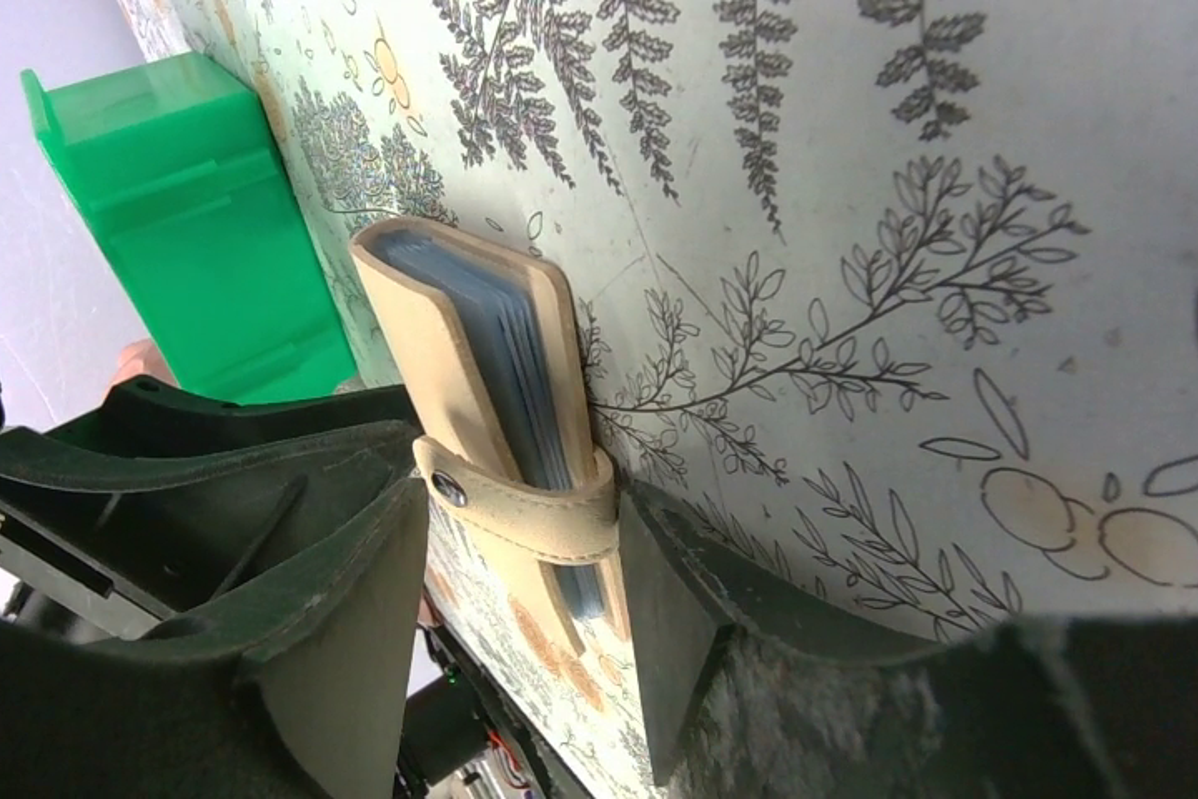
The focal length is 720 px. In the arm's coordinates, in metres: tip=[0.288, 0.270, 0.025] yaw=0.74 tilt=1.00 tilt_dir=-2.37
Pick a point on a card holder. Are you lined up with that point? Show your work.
Card holder: at (538, 528)
Where the gripper would land if it went straight down: (523, 496)
Gap right in the image ≈ 0.006 m
Gap up in the image ≈ -0.004 m
Image right, in the arm's axes = (cos(yaw), sin(yaw)) = (cos(0.74), sin(0.74)) = (0.738, 0.674)
Image up, in the arm's axes = (-sin(yaw), cos(yaw)) = (-0.674, 0.738)
Move = gap right × image right + gap up × image up = 0.006 × (0.738, 0.674) + (-0.004) × (-0.674, 0.738) = (0.007, 0.001) m
New position = tip + move = (0.288, 0.270) + (0.007, 0.001) = (0.295, 0.271) m
Length of the move = √(0.007² + 0.001²) = 0.007 m
Lined up (within 0.02 m)? 0.007 < 0.02, so yes
